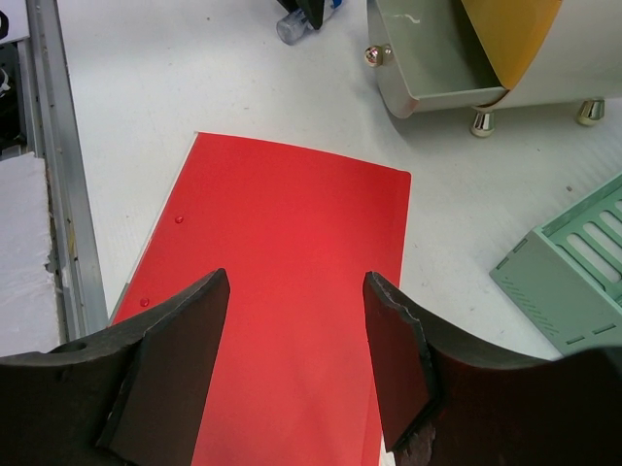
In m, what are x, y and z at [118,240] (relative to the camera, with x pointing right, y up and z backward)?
(-0.199, -0.002, -0.389)

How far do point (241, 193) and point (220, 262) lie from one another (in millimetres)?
80

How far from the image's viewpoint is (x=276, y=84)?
0.488 meters

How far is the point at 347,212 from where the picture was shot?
0.390 metres

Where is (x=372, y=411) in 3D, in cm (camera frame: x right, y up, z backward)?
(4.9, -13.8, -30.4)

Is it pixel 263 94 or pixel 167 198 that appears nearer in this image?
pixel 167 198

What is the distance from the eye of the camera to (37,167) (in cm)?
44.1

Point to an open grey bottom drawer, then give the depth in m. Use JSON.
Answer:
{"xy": [437, 68], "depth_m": 0.471}

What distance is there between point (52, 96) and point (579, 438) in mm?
633

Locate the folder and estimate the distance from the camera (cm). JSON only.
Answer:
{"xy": [282, 223], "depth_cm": 38.2}

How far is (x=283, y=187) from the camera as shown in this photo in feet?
1.317

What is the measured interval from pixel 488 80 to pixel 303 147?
0.740ft

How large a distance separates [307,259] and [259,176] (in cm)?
10.9

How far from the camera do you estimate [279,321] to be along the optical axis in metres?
0.336

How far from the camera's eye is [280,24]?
507 mm

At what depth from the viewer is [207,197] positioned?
39.4cm

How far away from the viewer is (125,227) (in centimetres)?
39.6

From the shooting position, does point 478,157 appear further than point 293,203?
Yes

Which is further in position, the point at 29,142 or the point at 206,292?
the point at 29,142
